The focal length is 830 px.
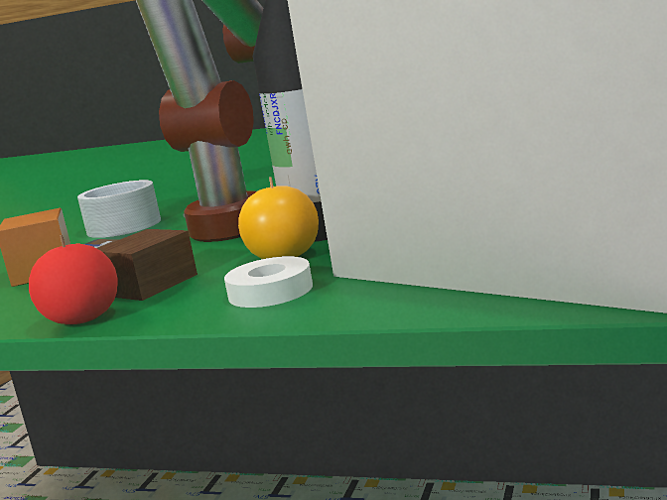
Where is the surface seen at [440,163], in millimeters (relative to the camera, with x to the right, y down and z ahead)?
(77, -63, 602)

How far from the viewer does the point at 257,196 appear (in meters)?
0.762

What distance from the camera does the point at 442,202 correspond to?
2.008ft

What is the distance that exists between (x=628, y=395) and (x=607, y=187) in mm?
1302

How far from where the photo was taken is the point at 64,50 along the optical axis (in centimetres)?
186.5

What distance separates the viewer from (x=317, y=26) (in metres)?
0.636

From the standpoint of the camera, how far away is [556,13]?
1.678ft

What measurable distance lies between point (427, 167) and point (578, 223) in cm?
12.1

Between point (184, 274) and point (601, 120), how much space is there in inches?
16.24

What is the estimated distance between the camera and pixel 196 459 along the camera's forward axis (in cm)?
211.7

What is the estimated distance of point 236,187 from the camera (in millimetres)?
902

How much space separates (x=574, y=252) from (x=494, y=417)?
132.7cm

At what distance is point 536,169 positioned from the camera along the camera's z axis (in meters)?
0.554

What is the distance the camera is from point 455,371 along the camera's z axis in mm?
1812

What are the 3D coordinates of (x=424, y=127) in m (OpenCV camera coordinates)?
(0.066, -0.089, 0.601)

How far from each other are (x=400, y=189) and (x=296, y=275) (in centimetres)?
11.1

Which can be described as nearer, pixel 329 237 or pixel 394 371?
pixel 329 237

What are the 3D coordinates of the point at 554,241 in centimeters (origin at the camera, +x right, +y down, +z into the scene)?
(15.0, -0.6, 56.2)

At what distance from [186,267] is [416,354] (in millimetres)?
283
